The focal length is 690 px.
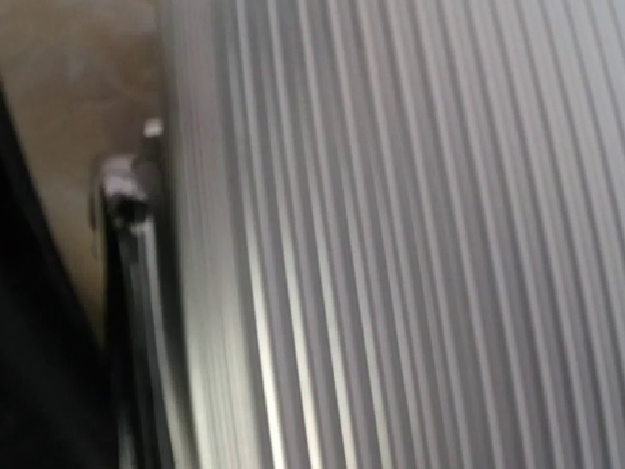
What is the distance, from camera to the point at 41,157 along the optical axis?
155 millimetres

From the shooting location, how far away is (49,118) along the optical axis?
0.517 ft

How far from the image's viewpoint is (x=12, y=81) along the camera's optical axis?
0.519 ft

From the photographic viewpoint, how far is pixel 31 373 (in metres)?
0.064

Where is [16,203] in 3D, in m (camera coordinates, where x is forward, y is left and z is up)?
(0.087, 0.039, 0.004)

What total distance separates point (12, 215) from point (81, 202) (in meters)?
0.069

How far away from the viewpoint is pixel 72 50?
0.533ft

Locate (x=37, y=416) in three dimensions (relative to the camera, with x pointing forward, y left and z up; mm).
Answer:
(63, 27, -17)

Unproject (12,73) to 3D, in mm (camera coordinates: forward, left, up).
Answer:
(159, 73, 39)

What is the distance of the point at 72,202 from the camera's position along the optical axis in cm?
15.4

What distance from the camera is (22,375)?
0.062 metres

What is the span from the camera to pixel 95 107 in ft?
0.524

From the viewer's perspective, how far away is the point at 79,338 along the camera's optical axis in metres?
0.089
